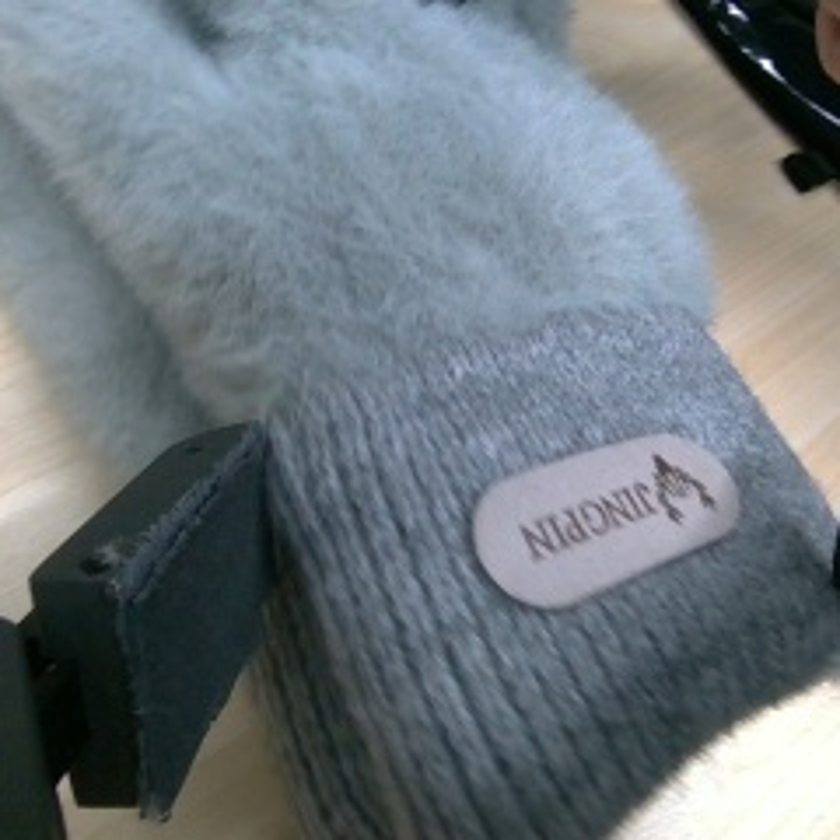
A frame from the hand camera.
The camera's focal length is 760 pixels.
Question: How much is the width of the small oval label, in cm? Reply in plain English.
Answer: Somewhere near 1.6 cm.

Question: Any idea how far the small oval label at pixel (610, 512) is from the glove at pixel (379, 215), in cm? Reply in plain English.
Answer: My estimate is 5.9 cm.

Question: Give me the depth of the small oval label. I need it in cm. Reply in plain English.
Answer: Maybe 9.3 cm.

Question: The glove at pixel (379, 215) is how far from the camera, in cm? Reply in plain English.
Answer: Somewhere near 11.8 cm.

